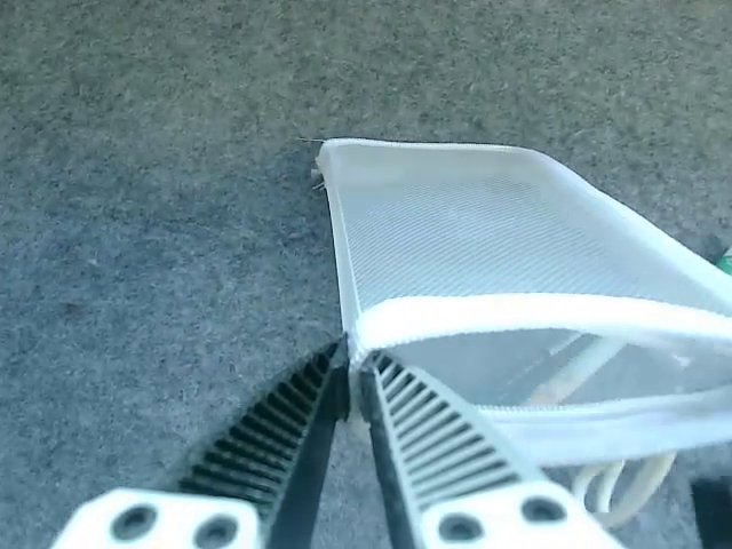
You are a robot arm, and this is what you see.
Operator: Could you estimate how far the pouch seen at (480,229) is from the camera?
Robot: Roughly 8.7 inches from the viewpoint.
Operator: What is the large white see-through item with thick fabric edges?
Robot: a mesh bag
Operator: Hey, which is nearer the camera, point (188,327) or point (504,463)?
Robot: Point (504,463) sits closer.
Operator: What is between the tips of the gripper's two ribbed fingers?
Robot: the corner of the white mesh bag
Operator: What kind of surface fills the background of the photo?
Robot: It is a grey, speckled surface that looks like felt or carpet.
